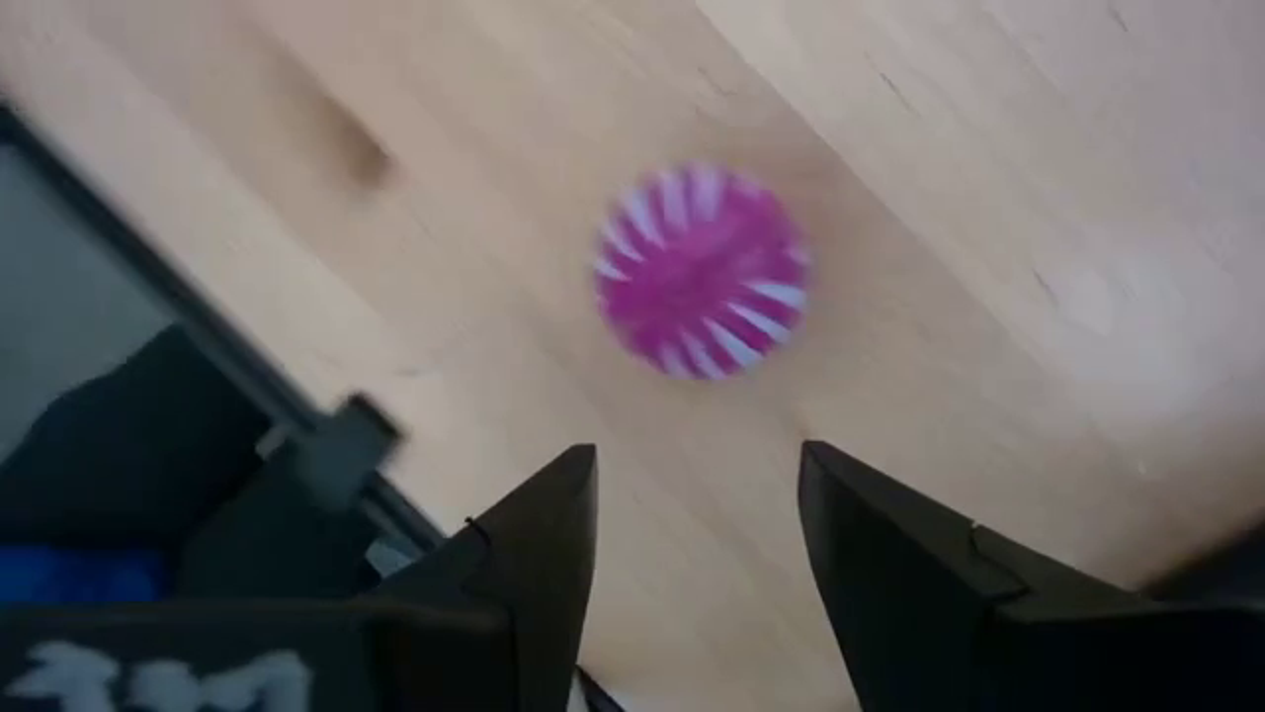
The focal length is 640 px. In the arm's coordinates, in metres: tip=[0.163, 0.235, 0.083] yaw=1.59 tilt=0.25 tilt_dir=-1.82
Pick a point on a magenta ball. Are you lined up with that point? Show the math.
Magenta ball: pixel (700, 267)
Where the gripper would land: (731, 370)
Gap right in the picture ≈ -0.008 m
Gap up in the picture ≈ 0.026 m
Picture right, in the arm's axes = (cos(yaw), sin(yaw)) = (cos(1.59), sin(1.59)) = (-0.019, 1.000)
Picture up, in the arm's axes = (-sin(yaw), cos(yaw)) = (-1.000, -0.019)
Move = gap right · picture right + gap up · picture up = -0.008 · (-0.019, 1.000) + 0.026 · (-1.000, -0.019) = (-0.026, -0.008) m
New position = tip + move = (0.163, 0.235) + (-0.026, -0.008) = (0.137, 0.227) m
Length of the move = √((-0.026)² + (-0.008)²) = 0.027 m
Lined up (within 0.02 m)? 0.027 ≥ 0.02, so no
